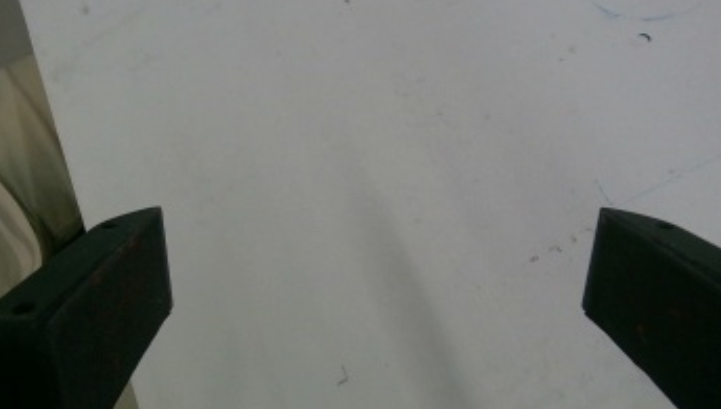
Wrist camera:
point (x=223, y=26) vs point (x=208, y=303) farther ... point (x=223, y=26)
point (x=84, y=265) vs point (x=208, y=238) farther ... point (x=208, y=238)
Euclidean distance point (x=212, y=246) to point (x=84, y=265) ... 17 cm
